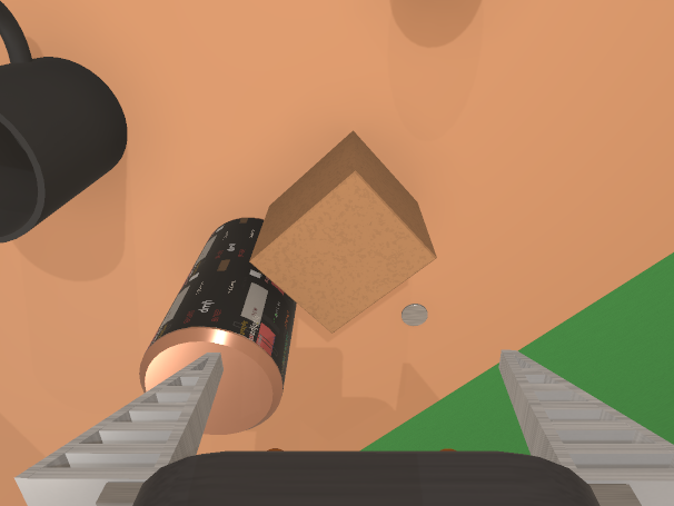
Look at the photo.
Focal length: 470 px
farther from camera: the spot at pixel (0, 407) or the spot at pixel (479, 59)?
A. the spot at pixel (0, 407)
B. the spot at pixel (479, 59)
A.
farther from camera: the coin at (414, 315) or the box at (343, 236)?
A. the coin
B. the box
A.
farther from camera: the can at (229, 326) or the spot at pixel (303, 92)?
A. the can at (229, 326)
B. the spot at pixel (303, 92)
B.
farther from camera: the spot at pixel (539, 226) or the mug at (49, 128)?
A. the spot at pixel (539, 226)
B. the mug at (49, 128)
A.
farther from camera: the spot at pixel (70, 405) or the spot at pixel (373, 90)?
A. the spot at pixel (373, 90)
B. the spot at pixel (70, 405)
B.
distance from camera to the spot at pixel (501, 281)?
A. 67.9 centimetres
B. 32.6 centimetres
B.
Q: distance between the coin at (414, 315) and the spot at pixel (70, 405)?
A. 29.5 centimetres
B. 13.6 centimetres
A.
